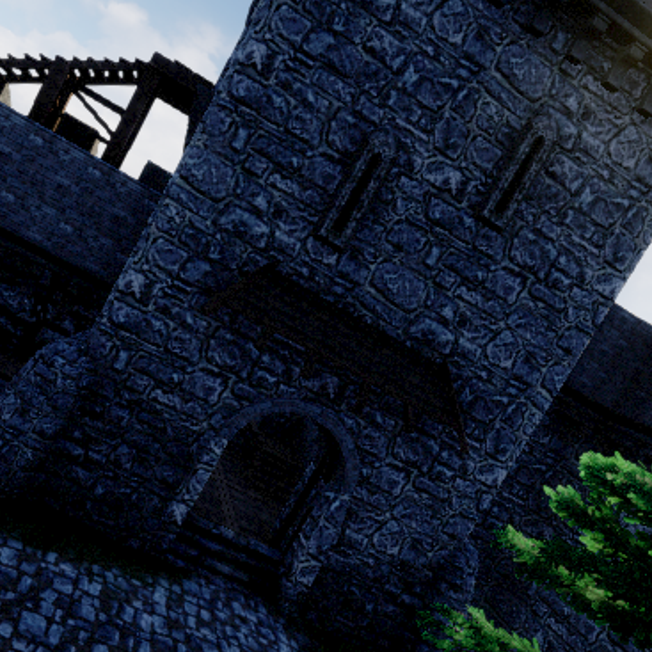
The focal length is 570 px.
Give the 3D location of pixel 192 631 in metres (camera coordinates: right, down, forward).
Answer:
(-2.35, 5.37, 9.56)

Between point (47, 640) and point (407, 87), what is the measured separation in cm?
1156

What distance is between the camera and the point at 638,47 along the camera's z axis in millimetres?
12716

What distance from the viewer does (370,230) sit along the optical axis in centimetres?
1207

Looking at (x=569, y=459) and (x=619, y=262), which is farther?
(x=569, y=459)

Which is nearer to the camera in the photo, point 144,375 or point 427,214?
point 144,375

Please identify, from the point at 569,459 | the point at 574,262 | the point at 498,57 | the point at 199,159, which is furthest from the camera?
the point at 569,459

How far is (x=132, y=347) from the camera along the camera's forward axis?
36.1 ft

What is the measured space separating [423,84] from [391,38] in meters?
1.08

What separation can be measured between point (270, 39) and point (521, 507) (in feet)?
47.2

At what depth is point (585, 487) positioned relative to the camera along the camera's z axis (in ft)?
57.1

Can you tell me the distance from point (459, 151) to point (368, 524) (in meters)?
8.29

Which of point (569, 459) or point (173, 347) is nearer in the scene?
point (173, 347)

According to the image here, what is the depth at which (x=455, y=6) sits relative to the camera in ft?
39.0

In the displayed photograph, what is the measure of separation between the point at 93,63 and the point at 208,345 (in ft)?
26.5

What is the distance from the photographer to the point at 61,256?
1310 centimetres

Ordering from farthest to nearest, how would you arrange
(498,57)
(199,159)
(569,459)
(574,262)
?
1. (569,459)
2. (574,262)
3. (498,57)
4. (199,159)

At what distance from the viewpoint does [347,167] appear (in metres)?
11.7

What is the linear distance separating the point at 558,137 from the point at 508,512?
1054 cm

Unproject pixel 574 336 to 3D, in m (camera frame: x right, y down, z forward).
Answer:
(5.42, 0.27, 13.80)

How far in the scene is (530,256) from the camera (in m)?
13.2

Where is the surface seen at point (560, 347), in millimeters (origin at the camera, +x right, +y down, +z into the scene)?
(5106, 504, 13744)

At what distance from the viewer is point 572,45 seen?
12.6m
